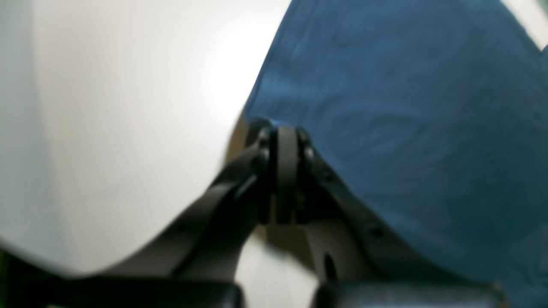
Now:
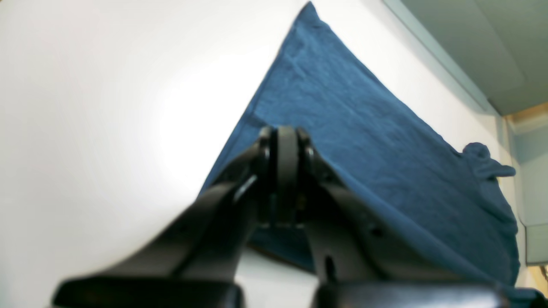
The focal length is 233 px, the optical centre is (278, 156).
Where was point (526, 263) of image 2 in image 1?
out of view
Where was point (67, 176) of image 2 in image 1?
[157, 12]
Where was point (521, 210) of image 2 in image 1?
out of view
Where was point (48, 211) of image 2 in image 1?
[146, 38]
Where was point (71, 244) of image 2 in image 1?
[167, 68]
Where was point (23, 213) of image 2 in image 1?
[127, 37]
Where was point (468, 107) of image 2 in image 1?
out of view
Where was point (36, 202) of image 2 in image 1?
[136, 30]
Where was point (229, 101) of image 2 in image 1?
out of view
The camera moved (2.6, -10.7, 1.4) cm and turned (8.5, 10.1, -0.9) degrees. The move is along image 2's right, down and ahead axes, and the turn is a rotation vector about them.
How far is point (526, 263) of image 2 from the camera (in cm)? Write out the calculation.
Same point in image 1: out of view, so can't triangulate
Estimated depth ≈ 53.4 cm
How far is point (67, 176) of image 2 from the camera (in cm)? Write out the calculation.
Same point in image 1: (157, 12)
Lens distortion: small
Without the rotation = (157, 12) rotated by (-8.5, -10.1, 0.9) degrees = (114, 41)
Disparity in y = 41 − 176 = -135 px
Pixels from centre = 41 − 156 = -115 px
Depth = (focal length × move down − pixels from centre × move ahead) ÷ disparity = (233 × (-10.7) − (-115) × 1.4) ÷ (-135) = (-2493.1 − (-161)) ÷ (-135) = -2332.1 ÷ (-135) = 17.3 cm
